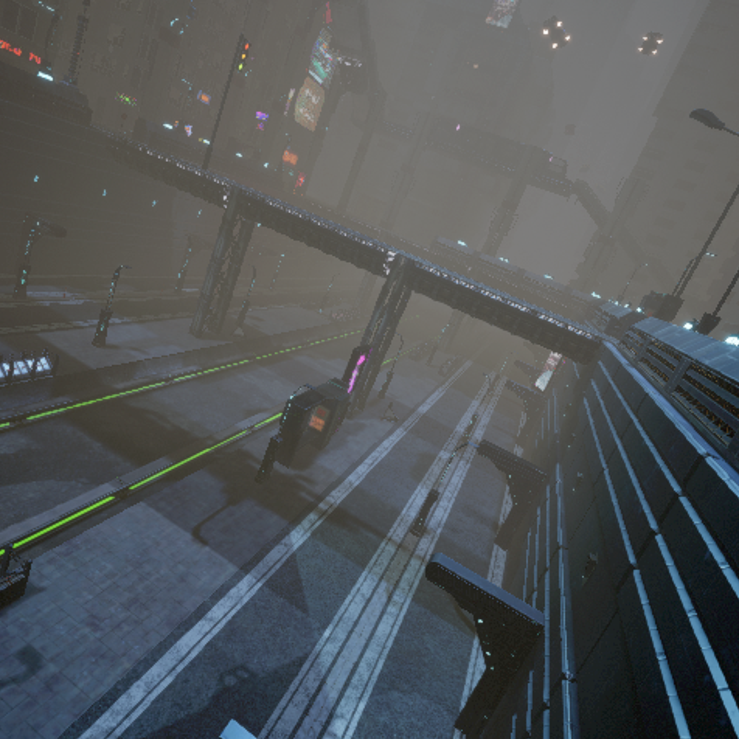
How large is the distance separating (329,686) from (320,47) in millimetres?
82645

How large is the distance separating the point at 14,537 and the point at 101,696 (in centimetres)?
678

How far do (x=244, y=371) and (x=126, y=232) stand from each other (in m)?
18.3

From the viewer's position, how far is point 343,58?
216 feet

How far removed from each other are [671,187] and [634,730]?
87481 mm

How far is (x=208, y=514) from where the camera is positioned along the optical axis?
2101 cm

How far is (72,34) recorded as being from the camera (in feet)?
156

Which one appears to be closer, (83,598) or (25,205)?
(83,598)

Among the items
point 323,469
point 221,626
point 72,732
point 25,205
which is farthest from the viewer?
point 25,205

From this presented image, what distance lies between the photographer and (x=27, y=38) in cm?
3836

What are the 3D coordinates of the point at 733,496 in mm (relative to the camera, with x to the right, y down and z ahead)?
(5930, 2039, 8435)

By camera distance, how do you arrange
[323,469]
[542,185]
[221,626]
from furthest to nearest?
[542,185], [323,469], [221,626]

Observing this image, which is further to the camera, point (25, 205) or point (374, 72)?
point (374, 72)

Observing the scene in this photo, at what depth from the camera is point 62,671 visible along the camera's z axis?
43.9 ft

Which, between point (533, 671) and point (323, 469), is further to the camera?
point (323, 469)

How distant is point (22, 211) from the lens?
34.8 metres

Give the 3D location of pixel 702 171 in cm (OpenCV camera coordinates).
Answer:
(5035, -3019, 7553)

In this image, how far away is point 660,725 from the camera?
298 inches

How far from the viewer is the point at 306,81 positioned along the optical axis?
7411 centimetres

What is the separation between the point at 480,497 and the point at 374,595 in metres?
13.6

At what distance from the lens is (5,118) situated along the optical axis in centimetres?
3091

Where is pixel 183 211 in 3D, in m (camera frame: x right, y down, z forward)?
(-19.12, -16.27, 49.65)

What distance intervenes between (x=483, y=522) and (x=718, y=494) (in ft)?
70.8
